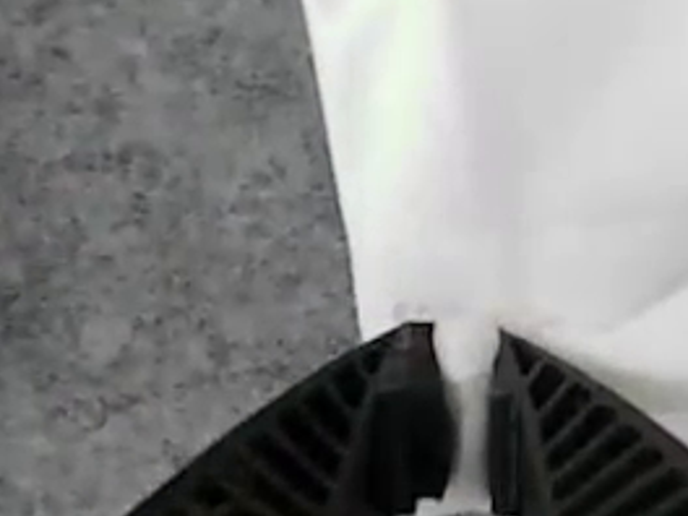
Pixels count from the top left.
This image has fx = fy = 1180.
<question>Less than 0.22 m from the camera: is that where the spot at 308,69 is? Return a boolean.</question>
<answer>True</answer>
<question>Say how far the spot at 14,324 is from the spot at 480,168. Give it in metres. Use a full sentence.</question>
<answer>The actual distance between the spot at 14,324 and the spot at 480,168 is close to 0.065 m.</answer>
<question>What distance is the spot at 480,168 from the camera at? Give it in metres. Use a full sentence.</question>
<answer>From where the picture was taken, the spot at 480,168 is about 0.133 m away.</answer>
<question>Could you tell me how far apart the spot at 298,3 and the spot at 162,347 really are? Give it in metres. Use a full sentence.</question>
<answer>The direct distance between the spot at 298,3 and the spot at 162,347 works out to 0.048 m.</answer>
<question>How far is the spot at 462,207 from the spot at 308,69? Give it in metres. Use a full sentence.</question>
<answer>The distance from the spot at 462,207 to the spot at 308,69 is 0.025 m.</answer>
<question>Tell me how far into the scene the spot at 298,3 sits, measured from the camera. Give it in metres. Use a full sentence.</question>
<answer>Relative to the camera, the spot at 298,3 sits at a depth of 0.139 m.</answer>
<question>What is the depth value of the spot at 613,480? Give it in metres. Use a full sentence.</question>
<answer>From the lens, the spot at 613,480 is about 0.103 m away.</answer>
